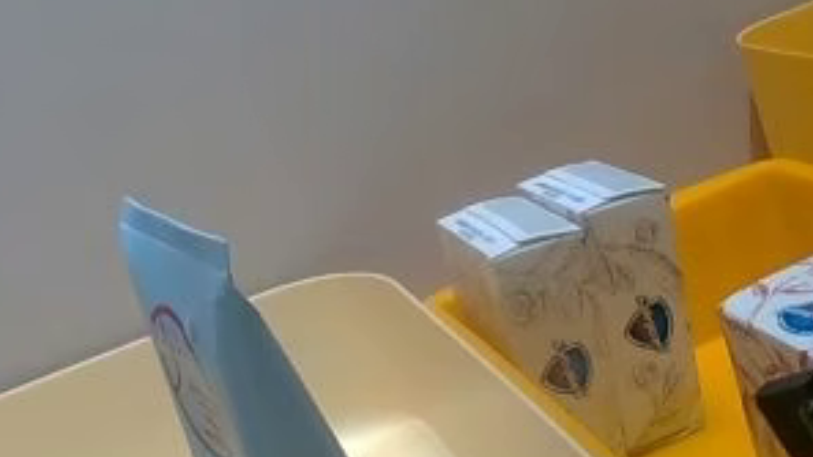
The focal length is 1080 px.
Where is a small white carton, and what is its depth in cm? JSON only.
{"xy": [617, 206], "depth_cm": 37.9}
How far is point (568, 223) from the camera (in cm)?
37.9
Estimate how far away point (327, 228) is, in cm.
47.5
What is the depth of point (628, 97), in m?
0.513
